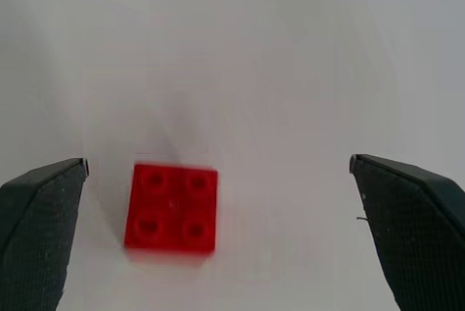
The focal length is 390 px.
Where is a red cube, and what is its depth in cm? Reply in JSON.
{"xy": [172, 207], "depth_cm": 13.2}
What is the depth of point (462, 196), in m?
0.07
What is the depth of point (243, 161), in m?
0.17
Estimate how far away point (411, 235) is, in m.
0.07
